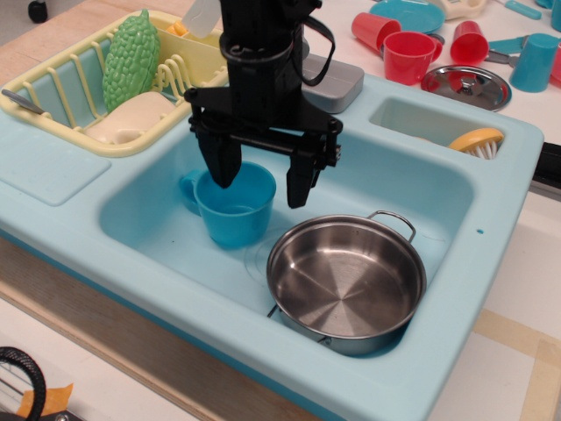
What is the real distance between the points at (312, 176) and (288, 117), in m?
0.039
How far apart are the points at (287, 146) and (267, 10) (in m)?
0.087
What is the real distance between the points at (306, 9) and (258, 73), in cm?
4.2
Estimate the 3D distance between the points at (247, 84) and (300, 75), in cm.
4.7
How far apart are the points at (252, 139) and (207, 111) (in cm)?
3.5
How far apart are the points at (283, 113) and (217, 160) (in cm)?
5.8
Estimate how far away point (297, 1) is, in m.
0.269
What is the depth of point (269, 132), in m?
0.333
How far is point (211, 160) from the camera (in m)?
0.350
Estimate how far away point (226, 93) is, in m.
0.333
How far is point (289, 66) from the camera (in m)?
0.309
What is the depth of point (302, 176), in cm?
32.6
